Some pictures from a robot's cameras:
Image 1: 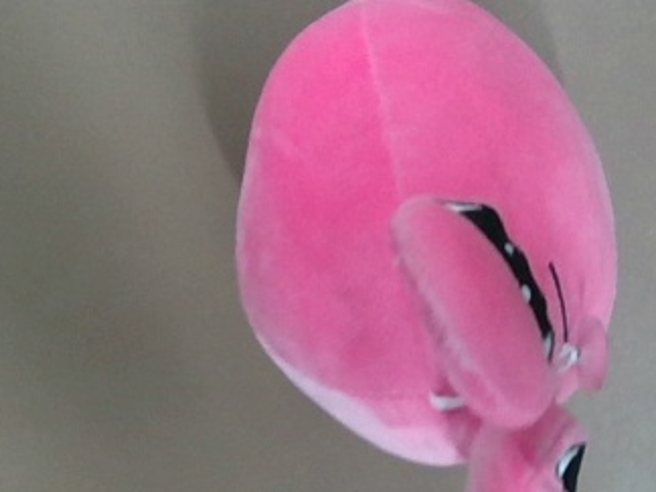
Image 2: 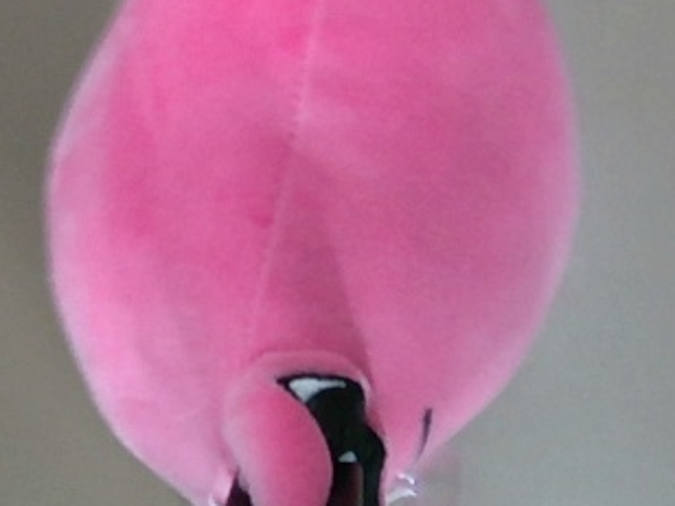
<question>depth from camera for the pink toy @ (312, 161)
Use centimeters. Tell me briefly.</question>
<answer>That's 16.9 centimetres.</answer>
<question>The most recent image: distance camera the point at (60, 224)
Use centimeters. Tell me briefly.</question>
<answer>Its depth is about 18.2 centimetres.</answer>
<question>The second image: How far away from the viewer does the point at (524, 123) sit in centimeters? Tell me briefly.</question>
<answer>About 18.4 centimetres.</answer>
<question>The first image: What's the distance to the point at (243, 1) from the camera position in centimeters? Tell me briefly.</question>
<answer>Close to 34.4 centimetres.</answer>
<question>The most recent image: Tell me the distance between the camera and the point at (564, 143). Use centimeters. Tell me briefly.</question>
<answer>19.4 centimetres.</answer>
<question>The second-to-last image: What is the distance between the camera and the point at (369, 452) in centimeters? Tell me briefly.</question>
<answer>It's roughly 42.0 centimetres from the lens.</answer>
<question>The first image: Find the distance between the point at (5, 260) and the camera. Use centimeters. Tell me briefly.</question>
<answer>40.9 centimetres or so.</answer>
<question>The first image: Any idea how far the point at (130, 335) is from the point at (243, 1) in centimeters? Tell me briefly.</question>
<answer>The distance is about 17.6 centimetres.</answer>
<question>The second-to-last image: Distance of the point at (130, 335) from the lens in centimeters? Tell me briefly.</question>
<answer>Its depth is about 41.4 centimetres.</answer>
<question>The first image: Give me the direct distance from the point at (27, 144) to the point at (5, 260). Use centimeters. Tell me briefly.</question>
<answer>That's roughly 6.3 centimetres.</answer>
